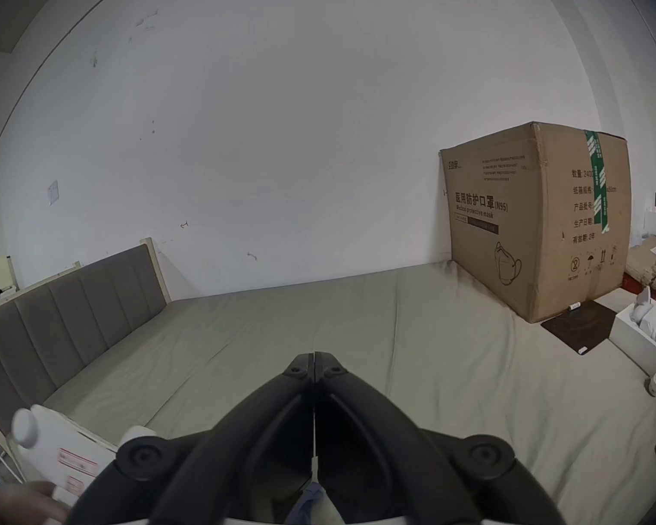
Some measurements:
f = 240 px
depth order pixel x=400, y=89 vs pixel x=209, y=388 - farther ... pixel x=400, y=89
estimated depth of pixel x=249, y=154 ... 99.3 centimeters
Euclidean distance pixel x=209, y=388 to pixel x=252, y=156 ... 93.1 centimeters
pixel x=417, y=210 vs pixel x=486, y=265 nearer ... pixel x=486, y=265
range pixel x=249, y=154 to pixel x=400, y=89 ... 74.5 centimeters
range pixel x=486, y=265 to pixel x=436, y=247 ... 34.9 centimeters
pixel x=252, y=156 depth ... 99.6 centimeters
